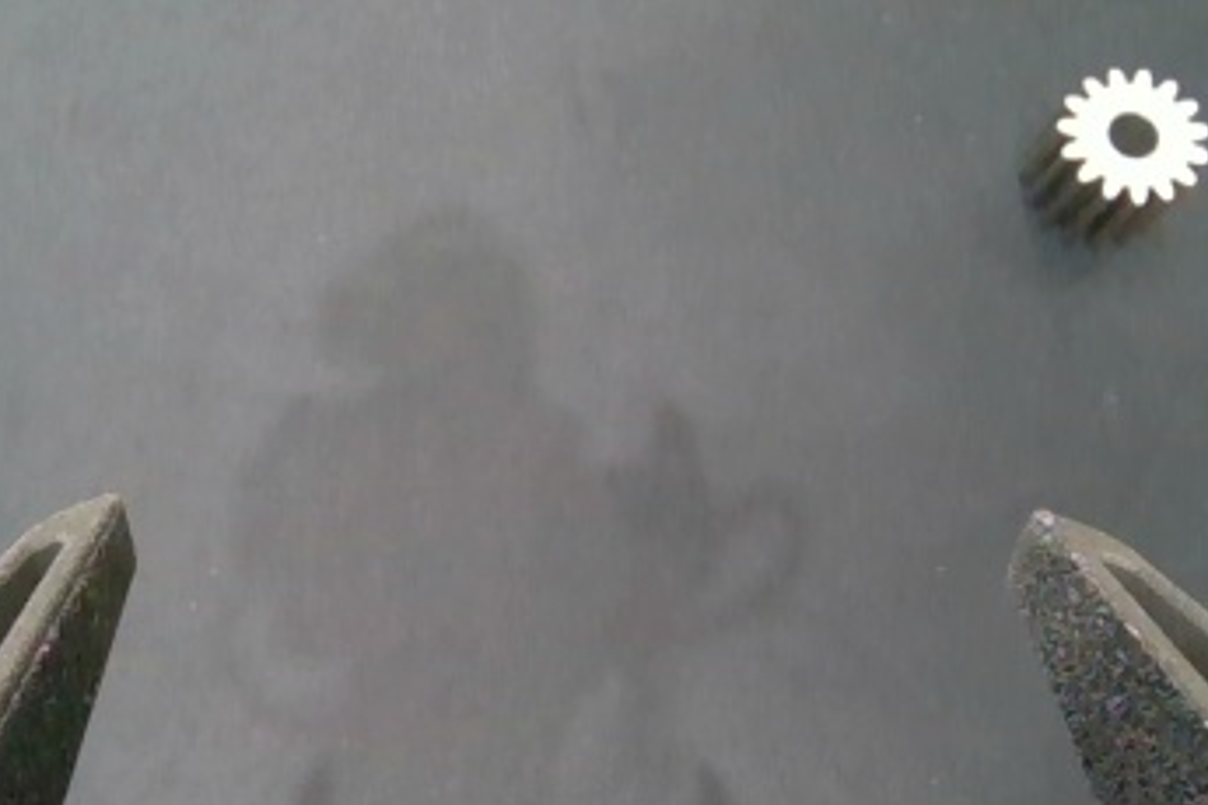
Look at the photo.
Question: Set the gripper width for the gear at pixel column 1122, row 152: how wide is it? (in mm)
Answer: 37 mm.

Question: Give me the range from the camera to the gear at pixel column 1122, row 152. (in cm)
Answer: 33.2 cm.

